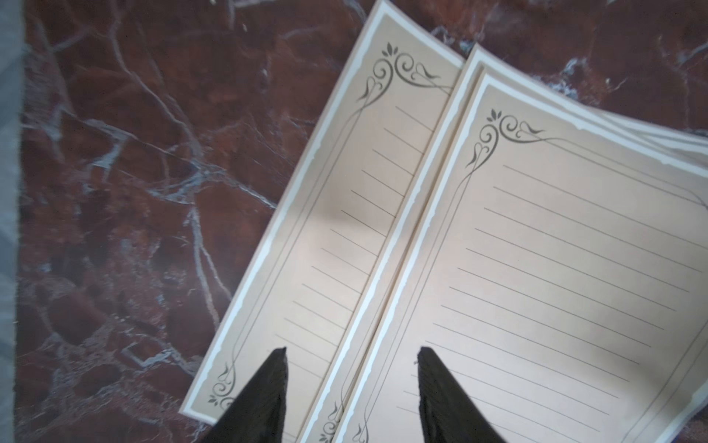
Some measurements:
How much farther forward along the approach axis is the paper @ <549, 287> than the fingertips? Use centimetres. Use a full sentence. Answer: Ignoring sideways offset, the paper @ <549, 287> is ahead of the fingertips along the gripper's axis by 5.2 centimetres.
